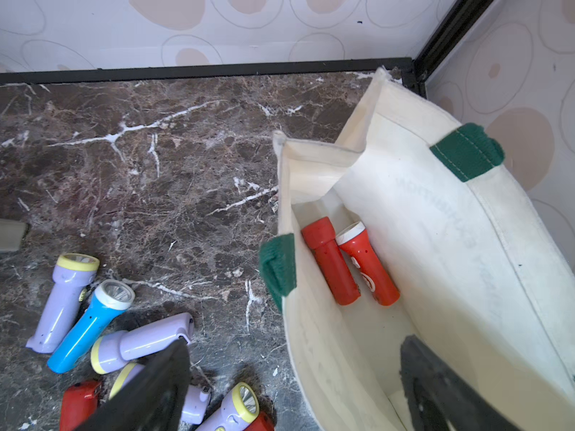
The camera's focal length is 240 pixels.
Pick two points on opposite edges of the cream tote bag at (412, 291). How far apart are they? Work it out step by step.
Real size ≈ 20.0 cm
Edges: (288, 347), (547, 232)
Size in pixels = √((547 - 288)² + (347 - 232)²) = 283 px
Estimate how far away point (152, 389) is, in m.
0.07
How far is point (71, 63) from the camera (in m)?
0.42
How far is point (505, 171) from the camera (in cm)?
17.9
